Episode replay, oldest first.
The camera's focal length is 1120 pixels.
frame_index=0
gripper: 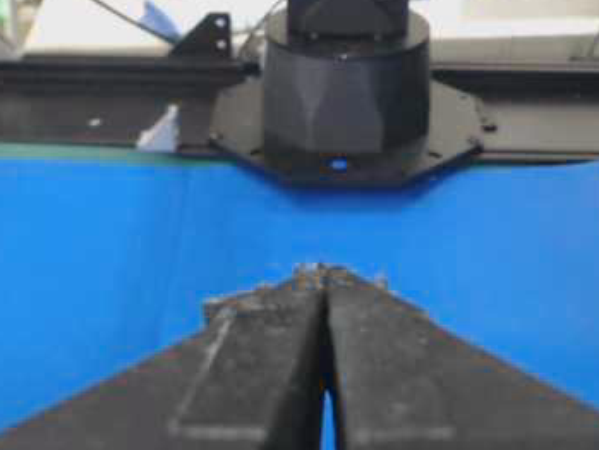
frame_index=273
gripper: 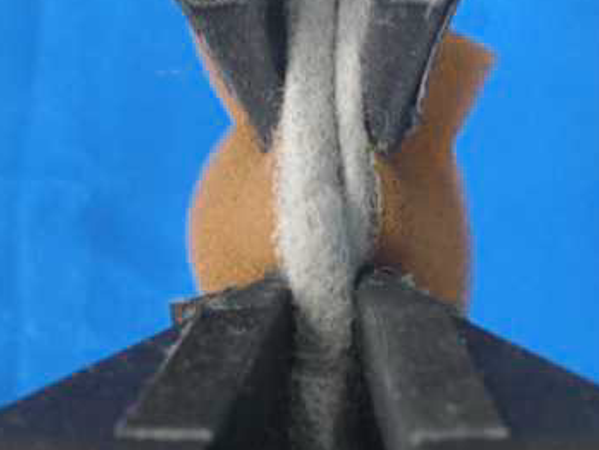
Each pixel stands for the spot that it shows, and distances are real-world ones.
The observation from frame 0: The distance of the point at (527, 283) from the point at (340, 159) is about 18.0 cm.
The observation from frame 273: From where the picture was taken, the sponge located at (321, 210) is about 15.1 cm away.
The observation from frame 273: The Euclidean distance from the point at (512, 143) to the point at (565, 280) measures 5.0 cm.
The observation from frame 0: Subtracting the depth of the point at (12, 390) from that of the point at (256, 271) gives 10.1 cm.
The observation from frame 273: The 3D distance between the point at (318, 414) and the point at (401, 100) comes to 4.8 cm.
